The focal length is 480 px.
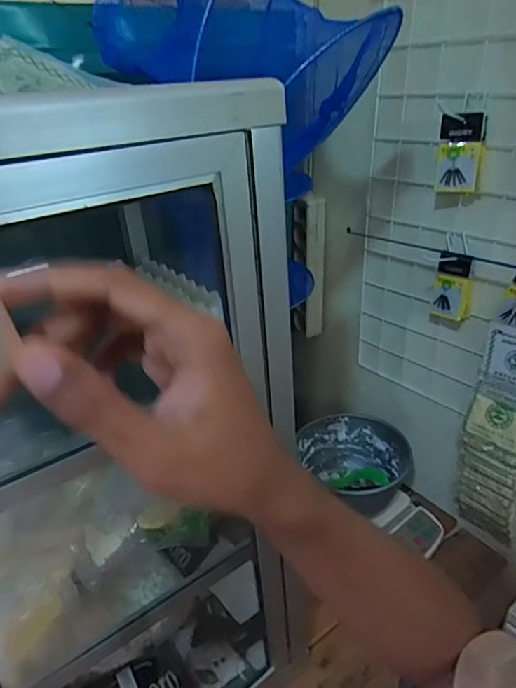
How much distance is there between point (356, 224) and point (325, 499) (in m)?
0.64

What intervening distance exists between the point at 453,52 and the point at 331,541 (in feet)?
2.06

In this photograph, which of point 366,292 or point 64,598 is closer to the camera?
point 64,598

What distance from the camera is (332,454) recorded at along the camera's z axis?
2.938 ft

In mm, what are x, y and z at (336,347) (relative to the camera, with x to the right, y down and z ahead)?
(154, 8, 936)

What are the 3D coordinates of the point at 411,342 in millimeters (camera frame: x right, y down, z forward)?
(257, -2, 806)

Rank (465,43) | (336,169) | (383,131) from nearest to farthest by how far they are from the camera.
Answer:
1. (465,43)
2. (383,131)
3. (336,169)

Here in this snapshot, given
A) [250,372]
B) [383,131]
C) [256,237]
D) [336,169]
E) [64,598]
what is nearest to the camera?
[256,237]

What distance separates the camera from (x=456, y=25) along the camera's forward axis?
58.8 cm

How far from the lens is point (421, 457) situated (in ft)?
2.87

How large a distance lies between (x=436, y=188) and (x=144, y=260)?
403mm

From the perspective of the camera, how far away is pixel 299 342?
96.1 cm

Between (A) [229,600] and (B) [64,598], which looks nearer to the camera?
(B) [64,598]

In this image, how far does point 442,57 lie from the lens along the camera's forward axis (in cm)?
61.8

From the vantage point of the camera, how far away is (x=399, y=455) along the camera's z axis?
833 millimetres

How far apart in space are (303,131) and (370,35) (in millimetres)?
110

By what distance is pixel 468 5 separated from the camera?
569 mm

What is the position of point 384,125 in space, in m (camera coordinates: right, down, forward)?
(0.187, -0.323, 0.709)

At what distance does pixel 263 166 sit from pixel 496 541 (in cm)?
78.7

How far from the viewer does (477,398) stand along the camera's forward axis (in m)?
0.71

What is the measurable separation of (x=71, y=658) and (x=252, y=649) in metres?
0.23

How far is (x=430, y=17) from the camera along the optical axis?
0.61 m

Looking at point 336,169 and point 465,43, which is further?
point 336,169
